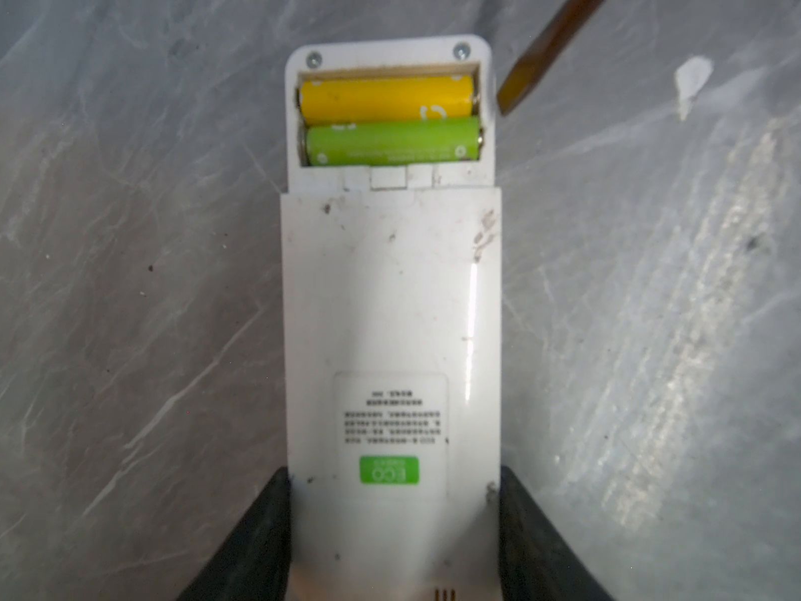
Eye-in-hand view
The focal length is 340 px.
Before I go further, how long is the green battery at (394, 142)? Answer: About 0.04 meters
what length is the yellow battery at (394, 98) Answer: About 0.04 meters
